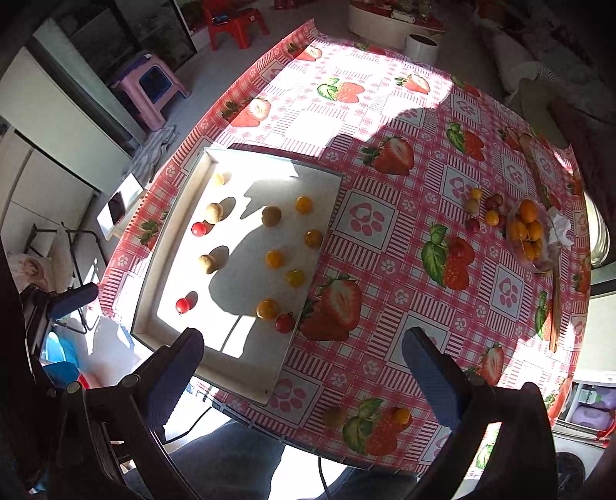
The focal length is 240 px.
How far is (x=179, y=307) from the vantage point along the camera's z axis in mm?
268

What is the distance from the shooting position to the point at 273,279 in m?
0.283

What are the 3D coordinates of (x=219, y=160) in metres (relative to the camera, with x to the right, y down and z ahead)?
(-0.126, -0.155, 0.321)

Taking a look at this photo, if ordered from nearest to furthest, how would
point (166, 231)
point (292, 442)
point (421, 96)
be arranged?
point (292, 442)
point (166, 231)
point (421, 96)

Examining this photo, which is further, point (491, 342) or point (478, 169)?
point (478, 169)

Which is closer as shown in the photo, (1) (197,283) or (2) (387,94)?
(1) (197,283)

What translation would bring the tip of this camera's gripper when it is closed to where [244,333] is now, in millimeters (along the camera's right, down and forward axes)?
(-71, 50, 143)

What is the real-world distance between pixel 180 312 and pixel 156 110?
141.4cm

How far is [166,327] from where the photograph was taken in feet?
0.917

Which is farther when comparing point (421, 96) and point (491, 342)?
point (421, 96)

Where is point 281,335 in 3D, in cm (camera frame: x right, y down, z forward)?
(-2.4, 8.6, 26.8)

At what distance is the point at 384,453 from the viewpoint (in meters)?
0.223

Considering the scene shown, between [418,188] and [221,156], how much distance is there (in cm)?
28.9

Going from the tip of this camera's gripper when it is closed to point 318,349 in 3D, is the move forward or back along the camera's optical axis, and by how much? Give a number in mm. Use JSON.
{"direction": "forward", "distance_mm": 137}

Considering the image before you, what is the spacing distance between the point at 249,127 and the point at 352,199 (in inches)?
8.44

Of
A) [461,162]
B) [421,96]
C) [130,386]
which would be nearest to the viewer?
[130,386]

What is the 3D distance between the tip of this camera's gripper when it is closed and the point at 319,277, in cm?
15.8

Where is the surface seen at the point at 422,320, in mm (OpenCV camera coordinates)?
(149, 73, 262)

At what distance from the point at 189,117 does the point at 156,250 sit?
1.268 meters

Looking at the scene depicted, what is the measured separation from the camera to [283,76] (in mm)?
368

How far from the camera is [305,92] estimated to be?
35.8 cm

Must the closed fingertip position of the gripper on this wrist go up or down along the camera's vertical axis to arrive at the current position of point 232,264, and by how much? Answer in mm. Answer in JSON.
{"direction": "up", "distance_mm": 34}

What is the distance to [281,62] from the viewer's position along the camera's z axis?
36.4cm

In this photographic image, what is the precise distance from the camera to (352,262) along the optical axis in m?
0.285

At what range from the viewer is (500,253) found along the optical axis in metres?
0.268

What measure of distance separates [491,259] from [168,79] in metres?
1.708

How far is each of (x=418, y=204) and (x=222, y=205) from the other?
27.3cm
